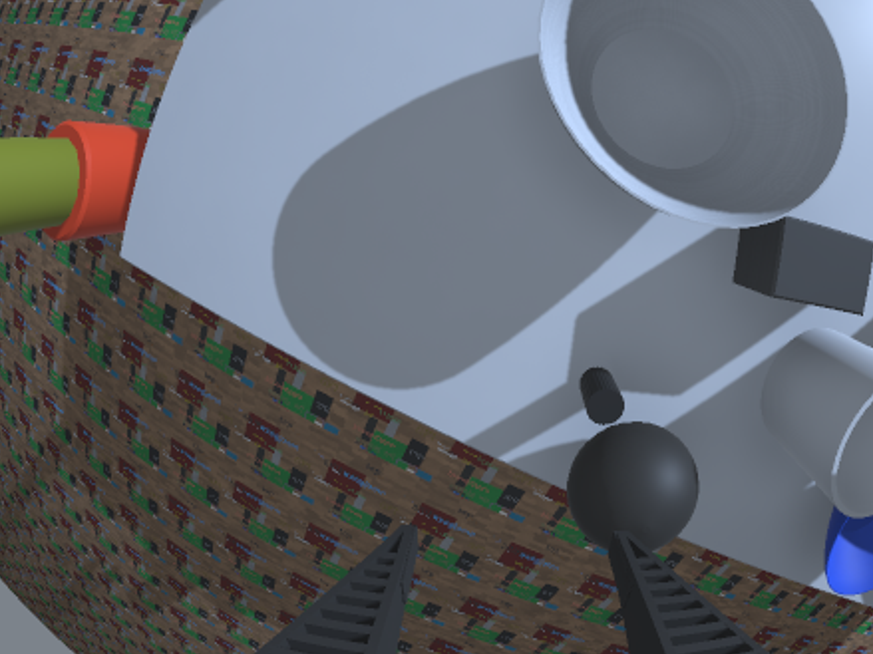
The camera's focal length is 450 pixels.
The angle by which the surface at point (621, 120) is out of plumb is 90°.
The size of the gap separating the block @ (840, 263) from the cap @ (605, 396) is 8.0 centimetres.
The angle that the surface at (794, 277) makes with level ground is 0°.
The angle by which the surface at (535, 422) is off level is 0°.
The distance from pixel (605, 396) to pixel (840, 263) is 12.9 centimetres.
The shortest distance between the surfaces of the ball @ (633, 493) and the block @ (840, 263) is 7.8 centimetres.
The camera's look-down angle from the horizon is 72°.
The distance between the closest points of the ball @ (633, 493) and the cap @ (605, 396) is 0.4 centimetres.
